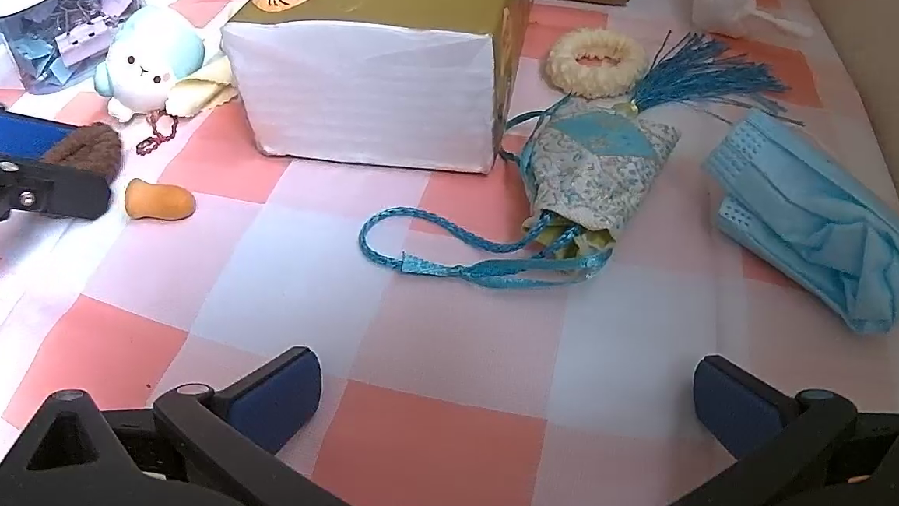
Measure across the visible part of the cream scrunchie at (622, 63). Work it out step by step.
True size ~ 4.1 cm
Opposite edges: (550, 52), (642, 75)
Size in pixels = sqrt((642 - 550)**2 + (75 - 52)**2) = 95 px
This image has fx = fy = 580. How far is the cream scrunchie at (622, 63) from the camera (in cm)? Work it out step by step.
Depth = focal length * true size / size in pixels = 580 * 4.1 / 95 = 25.0 cm
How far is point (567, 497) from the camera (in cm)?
13.0
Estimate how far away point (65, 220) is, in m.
0.184
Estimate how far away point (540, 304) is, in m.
0.169
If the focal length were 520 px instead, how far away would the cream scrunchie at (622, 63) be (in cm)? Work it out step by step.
Depth = focal length * true size / size in pixels = 520 * 4.1 / 95 = 22.4 cm
